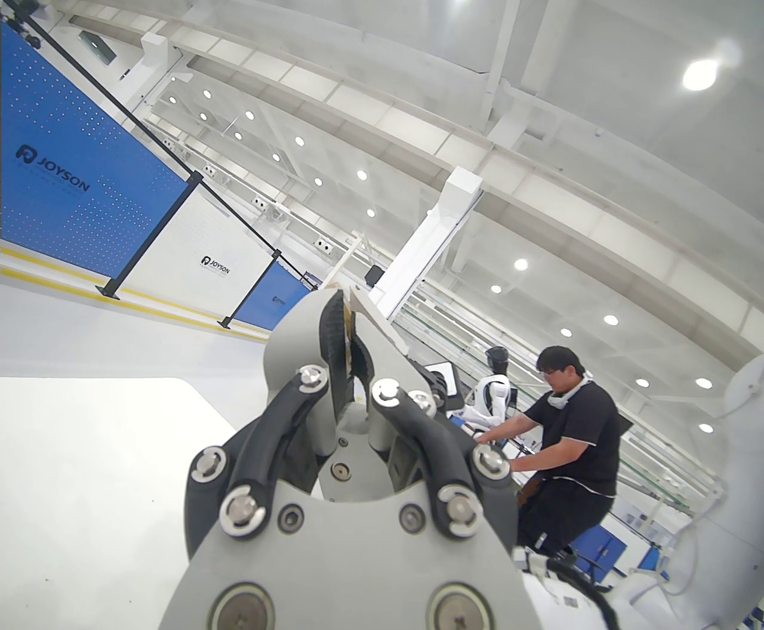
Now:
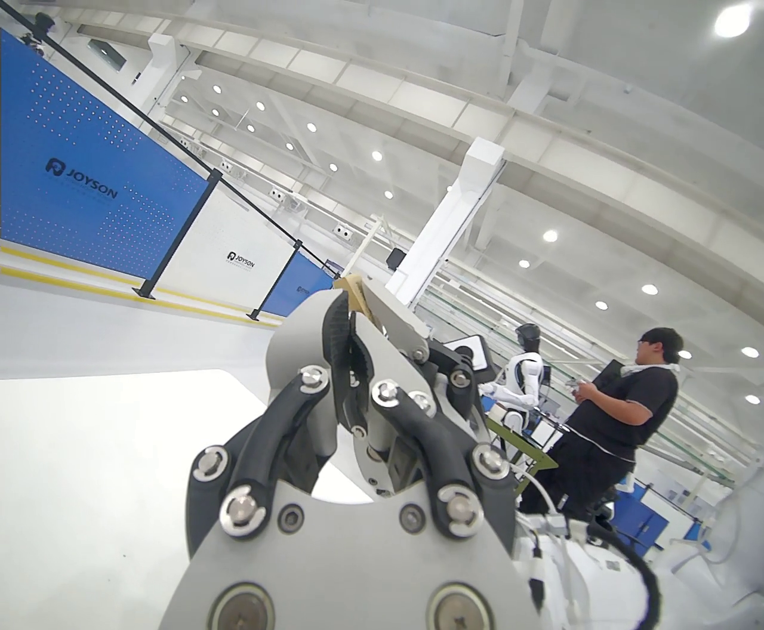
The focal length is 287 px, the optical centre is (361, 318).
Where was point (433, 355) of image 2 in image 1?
moved
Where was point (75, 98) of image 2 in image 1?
[56, 86]
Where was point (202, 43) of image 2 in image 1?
[195, 48]
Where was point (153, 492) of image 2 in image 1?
[86, 511]
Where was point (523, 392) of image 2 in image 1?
[490, 414]
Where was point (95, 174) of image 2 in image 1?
[69, 165]
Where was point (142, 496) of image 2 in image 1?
[75, 514]
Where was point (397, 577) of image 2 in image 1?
on the gripper
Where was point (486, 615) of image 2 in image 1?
on the gripper
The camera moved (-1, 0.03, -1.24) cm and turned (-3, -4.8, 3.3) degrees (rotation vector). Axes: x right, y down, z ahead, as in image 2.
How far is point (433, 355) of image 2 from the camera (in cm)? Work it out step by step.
Same point in image 1: it moved, so can't triangulate
Depth: about 18.7 cm
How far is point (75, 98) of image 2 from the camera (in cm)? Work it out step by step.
Same point in image 1: (56, 86)
Lens distortion: too large to triangulate
Depth: about 135.3 cm
